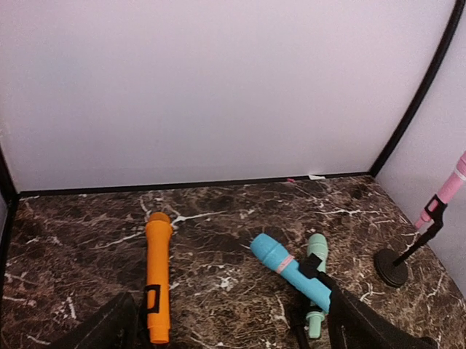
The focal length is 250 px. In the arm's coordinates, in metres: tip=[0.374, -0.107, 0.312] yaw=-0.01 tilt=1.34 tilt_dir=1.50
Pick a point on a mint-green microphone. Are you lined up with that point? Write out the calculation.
Mint-green microphone: pixel (317, 246)
Spot straight below the gripper: below the image
Offset right in the image ≈ 0.250 m
Offset up in the image ≈ 0.246 m
Image right, in the arm's axes = (cos(yaw), sin(yaw)) = (cos(-0.01), sin(-0.01)) = (1.000, -0.010)
Image up, in the arm's axes = (-sin(yaw), cos(yaw)) = (0.010, 1.000)
Move = offset right * image right + offset up * image up = 0.250 * (1.000, -0.010) + 0.246 * (0.010, 1.000) = (0.252, 0.243) m
New position = tip + move = (0.374, -0.107) + (0.252, 0.243) = (0.626, 0.136) m
Length of the move = sqrt(0.252^2 + 0.243^2) = 0.350 m
Lined up (within 0.02 m)? 0.350 >= 0.02, so no
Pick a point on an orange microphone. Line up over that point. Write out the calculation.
Orange microphone: pixel (159, 230)
Spot straight below the gripper: below the image
Offset right in the image ≈ -0.061 m
Offset up in the image ≈ 0.224 m
Image right, in the arm's axes = (cos(yaw), sin(yaw)) = (cos(-0.01), sin(-0.01)) = (1.000, -0.010)
Image up, in the arm's axes = (-sin(yaw), cos(yaw)) = (0.010, 1.000)
Move = offset right * image right + offset up * image up = -0.061 * (1.000, -0.010) + 0.224 * (0.010, 1.000) = (-0.059, 0.225) m
New position = tip + move = (0.374, -0.107) + (-0.059, 0.225) = (0.315, 0.118) m
Length of the move = sqrt((-0.059)^2 + 0.225^2) = 0.233 m
Lined up already (within 0.02 m)? 0.233 >= 0.02, so no
